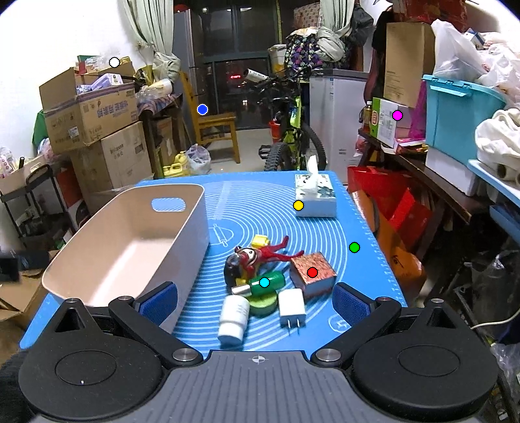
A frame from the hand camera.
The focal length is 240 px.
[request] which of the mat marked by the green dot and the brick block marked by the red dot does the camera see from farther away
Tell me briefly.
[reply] The more distant is the mat.
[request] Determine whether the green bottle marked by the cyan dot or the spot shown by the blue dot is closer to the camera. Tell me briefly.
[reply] Closer: the green bottle marked by the cyan dot
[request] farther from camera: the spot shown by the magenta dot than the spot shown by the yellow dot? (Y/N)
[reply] Y
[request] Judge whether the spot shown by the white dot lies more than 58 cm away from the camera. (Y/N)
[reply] Y
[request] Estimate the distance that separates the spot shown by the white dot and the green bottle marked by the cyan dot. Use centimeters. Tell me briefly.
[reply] My estimate is 199.8 cm.
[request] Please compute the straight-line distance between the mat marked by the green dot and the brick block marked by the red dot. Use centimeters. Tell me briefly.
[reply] It comes to 14.2 cm.
